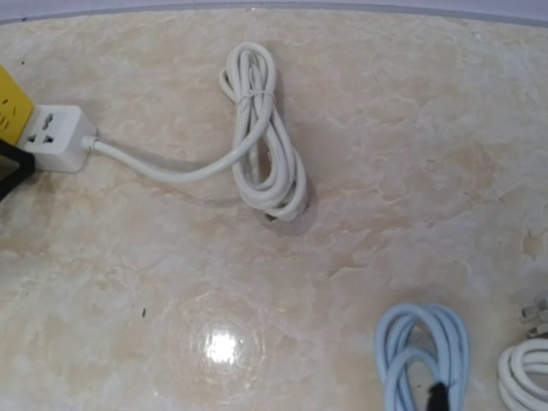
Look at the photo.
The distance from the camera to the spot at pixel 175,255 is 31 cm.
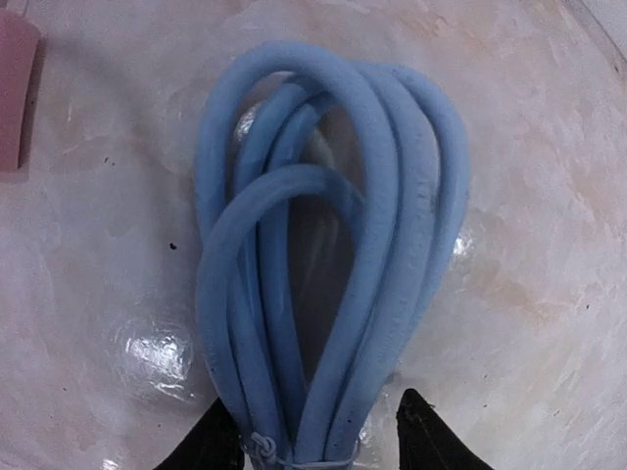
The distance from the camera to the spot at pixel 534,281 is 11 cm.
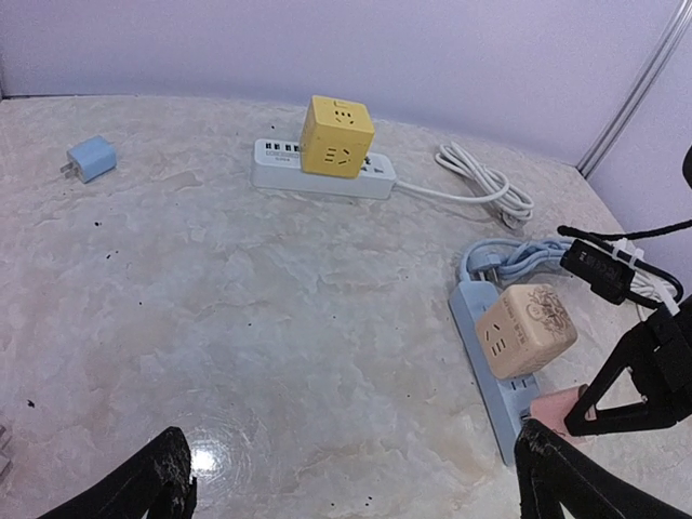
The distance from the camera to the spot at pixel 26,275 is 24 cm.
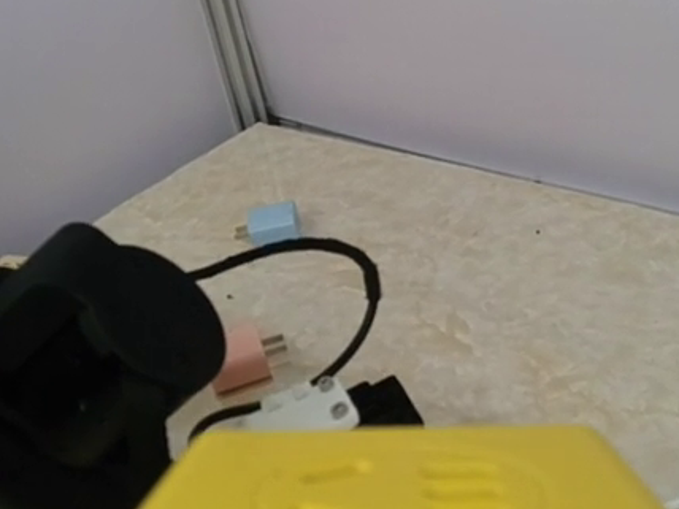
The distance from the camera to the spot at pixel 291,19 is 89 cm.
